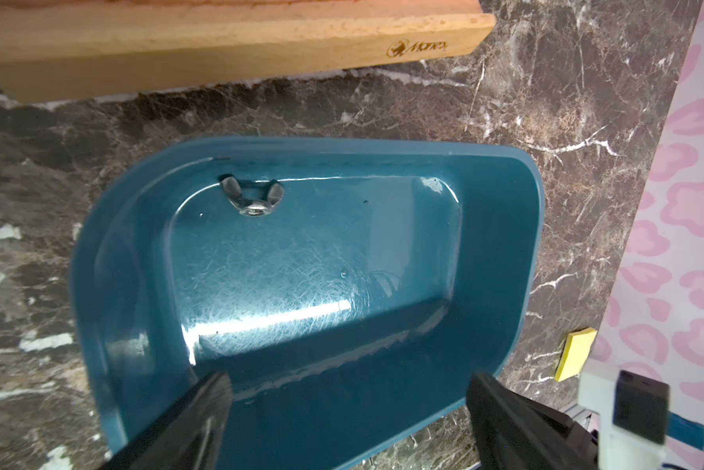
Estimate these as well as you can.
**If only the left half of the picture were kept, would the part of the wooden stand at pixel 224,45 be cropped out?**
no

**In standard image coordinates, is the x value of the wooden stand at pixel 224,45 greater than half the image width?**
no

